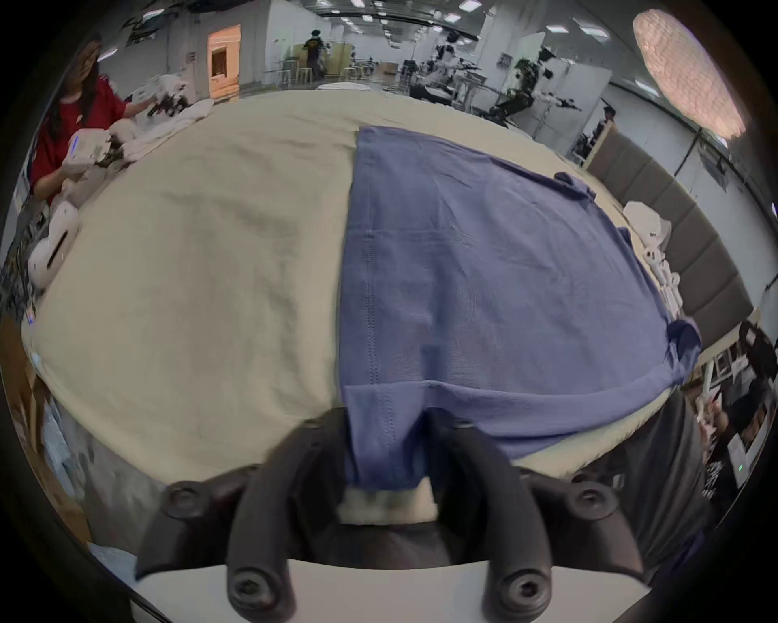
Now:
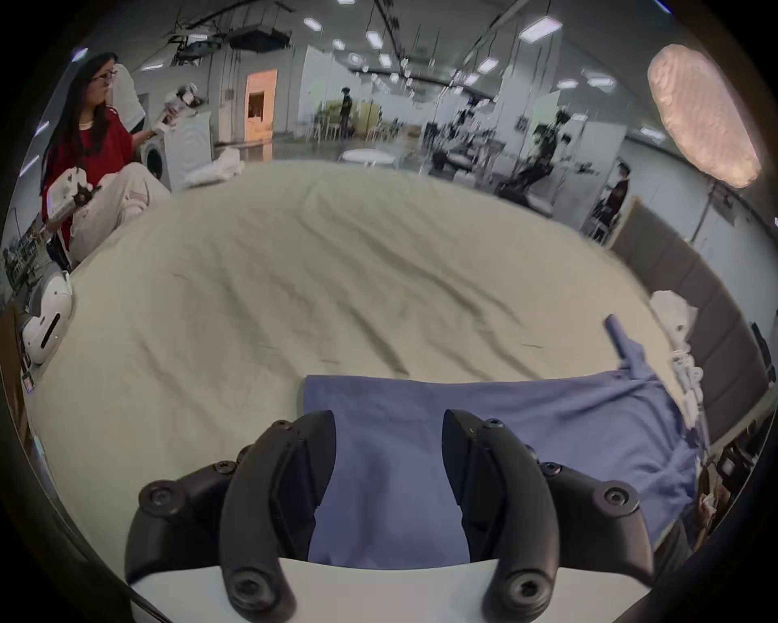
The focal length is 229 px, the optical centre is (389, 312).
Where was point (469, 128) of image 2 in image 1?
[448, 63]
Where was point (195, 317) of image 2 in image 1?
[215, 165]
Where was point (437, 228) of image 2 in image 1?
[409, 118]
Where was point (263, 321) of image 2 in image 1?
[275, 153]
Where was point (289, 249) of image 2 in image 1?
[289, 127]
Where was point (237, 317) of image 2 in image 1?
[253, 156]
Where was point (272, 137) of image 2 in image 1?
[238, 89]
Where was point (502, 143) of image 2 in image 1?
[483, 78]
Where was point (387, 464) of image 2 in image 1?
[377, 201]
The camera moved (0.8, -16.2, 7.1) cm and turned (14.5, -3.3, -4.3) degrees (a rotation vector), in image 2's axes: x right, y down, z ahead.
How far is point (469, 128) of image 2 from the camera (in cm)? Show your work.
In image 1: (448, 63)
Lens distortion: too large to triangulate
Depth: about 274.3 cm
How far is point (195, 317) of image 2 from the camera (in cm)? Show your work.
In image 1: (215, 165)
Lens distortion: too large to triangulate
Depth: about 19.7 cm
